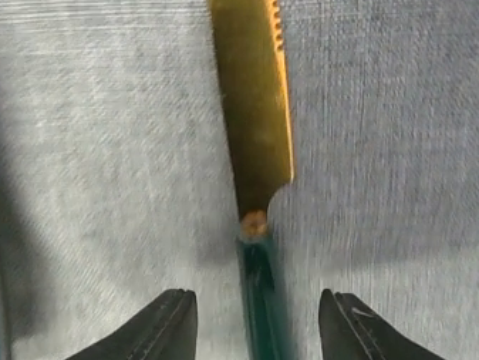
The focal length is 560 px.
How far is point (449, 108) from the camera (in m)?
0.136
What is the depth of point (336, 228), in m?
0.154
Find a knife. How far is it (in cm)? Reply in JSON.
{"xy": [270, 339], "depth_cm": 16.8}
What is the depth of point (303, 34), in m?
0.127
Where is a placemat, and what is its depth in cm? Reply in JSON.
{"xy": [476, 96], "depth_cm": 13.4}
